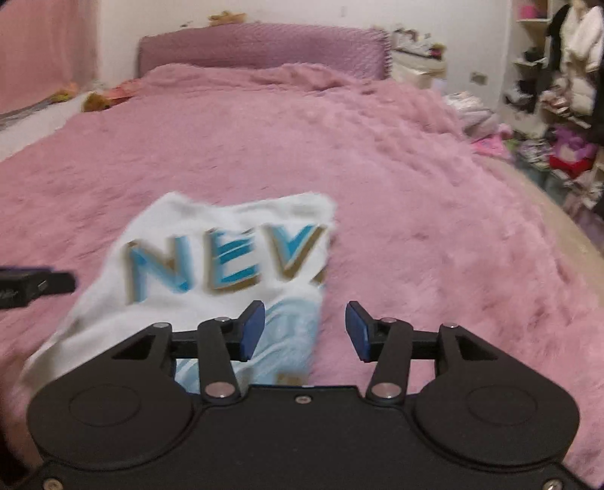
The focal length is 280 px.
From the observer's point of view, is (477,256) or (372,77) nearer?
(477,256)

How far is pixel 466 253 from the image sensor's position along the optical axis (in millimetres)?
307

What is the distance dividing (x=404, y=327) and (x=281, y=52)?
1965mm

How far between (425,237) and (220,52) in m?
1.934

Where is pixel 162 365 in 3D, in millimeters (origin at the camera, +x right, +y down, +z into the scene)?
(-41, 34, 70)

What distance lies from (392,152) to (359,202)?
0.906ft

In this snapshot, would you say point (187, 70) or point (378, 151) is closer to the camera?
point (378, 151)

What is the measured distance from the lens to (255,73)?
4.448ft

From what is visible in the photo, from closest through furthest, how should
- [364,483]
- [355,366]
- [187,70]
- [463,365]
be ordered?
[364,483], [463,365], [355,366], [187,70]

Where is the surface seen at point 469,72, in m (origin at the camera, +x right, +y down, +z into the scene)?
(1.374, -1.463, 1.705)

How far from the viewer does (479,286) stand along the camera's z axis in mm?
259

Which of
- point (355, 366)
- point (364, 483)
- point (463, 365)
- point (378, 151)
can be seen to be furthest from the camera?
point (378, 151)

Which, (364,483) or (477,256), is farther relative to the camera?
(477,256)

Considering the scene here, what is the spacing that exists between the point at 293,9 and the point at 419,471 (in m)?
2.371

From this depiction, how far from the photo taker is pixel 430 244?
32.2 cm

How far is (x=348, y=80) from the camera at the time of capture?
1328 millimetres

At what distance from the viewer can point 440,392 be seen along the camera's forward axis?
53 mm

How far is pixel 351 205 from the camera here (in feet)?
1.245

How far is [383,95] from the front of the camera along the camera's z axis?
1117 mm

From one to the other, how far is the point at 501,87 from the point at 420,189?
2.408 m

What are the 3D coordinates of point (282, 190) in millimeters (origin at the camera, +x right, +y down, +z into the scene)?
(-32, -86, 415)

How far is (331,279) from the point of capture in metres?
0.266
